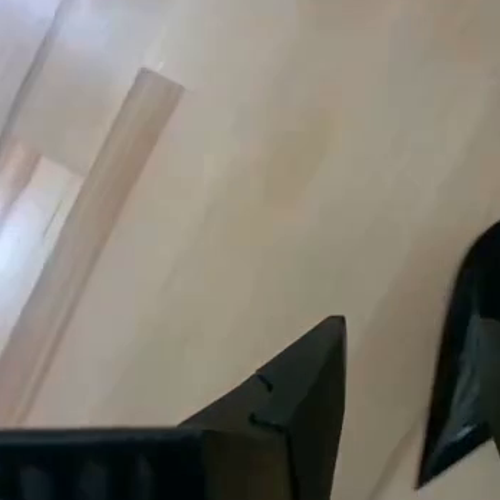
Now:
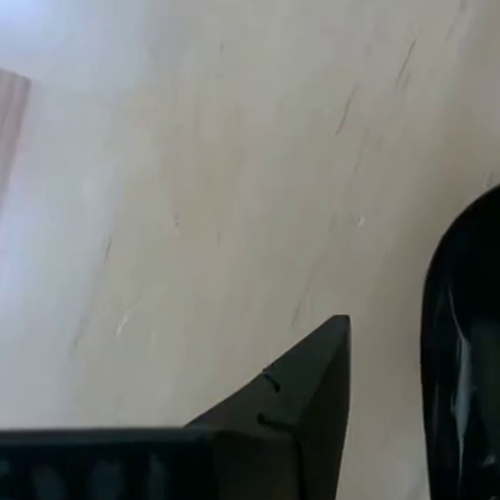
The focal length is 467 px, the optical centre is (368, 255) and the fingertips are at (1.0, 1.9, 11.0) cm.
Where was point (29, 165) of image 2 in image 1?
[155, 171]
